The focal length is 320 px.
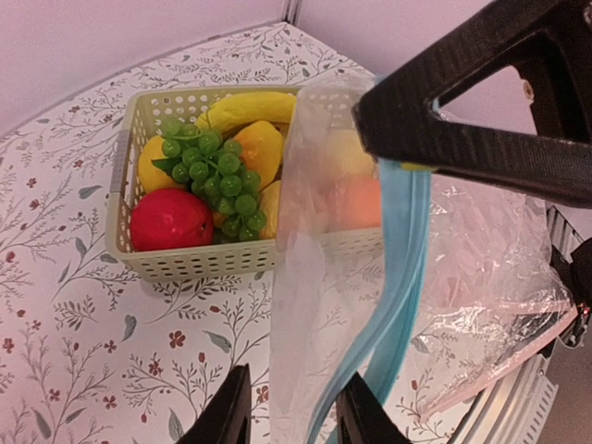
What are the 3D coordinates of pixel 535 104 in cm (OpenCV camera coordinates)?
(7.8, -3.7, 7.7)

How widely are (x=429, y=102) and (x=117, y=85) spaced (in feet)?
1.749

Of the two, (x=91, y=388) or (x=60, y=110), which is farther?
(x=60, y=110)

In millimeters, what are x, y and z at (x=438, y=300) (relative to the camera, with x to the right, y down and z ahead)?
(121, 68, 238)

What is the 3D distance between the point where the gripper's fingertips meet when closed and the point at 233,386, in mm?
24

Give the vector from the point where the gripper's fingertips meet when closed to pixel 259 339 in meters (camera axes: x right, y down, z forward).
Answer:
(-0.032, 0.064, 0.192)

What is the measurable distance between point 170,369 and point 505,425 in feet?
1.253

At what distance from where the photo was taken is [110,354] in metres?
0.247

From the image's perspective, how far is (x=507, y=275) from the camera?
14.18 inches

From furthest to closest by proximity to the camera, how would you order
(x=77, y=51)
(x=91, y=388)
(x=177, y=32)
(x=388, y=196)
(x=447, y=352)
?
(x=177, y=32) → (x=77, y=51) → (x=447, y=352) → (x=91, y=388) → (x=388, y=196)

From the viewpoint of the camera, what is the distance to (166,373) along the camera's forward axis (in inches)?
9.89

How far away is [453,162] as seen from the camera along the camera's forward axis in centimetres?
6.0

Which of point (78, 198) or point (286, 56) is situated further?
point (286, 56)

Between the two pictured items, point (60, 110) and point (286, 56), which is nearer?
point (60, 110)

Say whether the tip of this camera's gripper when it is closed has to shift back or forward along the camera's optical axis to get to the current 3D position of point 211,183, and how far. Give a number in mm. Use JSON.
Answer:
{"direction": "forward", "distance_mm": 169}

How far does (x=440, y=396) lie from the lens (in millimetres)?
276

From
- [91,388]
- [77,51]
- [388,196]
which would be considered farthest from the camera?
[77,51]

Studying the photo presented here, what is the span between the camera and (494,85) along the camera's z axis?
0.456 metres

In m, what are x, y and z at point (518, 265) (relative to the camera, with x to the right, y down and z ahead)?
(0.320, 0.067, 0.367)

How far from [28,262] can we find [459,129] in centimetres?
40.4

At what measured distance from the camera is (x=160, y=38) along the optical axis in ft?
1.608

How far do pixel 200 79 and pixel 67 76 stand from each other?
237mm

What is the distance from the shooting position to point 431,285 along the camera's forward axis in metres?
0.239

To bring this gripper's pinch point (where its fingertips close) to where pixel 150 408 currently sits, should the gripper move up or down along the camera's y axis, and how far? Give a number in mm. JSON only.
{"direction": "down", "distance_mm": 121}

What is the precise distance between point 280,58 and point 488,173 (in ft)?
1.861

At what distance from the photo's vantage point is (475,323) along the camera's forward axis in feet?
1.075

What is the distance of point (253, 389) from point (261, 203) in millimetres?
173
